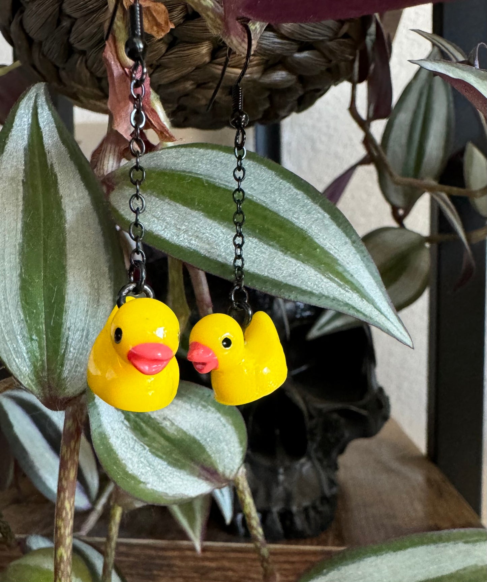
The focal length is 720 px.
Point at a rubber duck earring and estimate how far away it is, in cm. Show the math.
Pixel: (219, 332)
Edges: (240, 402), (248, 30)
Size in the image = √((248 - 240)² + (402 - 30)²) = 372 px
Actual size ≈ 6.4 cm
Distance = focal length × actual size / size in the image = 720 × 6.4 / 372 = 12.4 cm
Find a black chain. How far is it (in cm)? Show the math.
Pixel: (240, 213)
Edges: (238, 84), (243, 325)
Size in the image = √((243 - 238)² + (325 - 84)²) = 241 px
Actual size ≈ 4.2 cm
Distance = focal length × actual size / size in the image = 720 × 4.2 / 241 = 12.5 cm
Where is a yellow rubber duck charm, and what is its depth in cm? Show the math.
Pixel: (136, 356)
Edges: (126, 410), (148, 298)
Size in the image = √((148 - 126)² + (410 - 298)²) = 114 px
Actual size ≈ 1.8 cm
Distance = focal length × actual size / size in the image = 720 × 1.8 / 114 = 11.4 cm
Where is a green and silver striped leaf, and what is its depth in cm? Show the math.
Pixel: (272, 230)
Edges: (120, 169), (409, 339)
Size in the image = √((409 - 120)² + (339 - 169)²) = 335 px
Actual size ≈ 5.7 cm
Distance = focal length × actual size / size in the image = 720 × 5.7 / 335 = 12.3 cm
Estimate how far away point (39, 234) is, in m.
0.124
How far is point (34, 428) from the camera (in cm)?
18.1
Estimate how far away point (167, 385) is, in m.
0.117
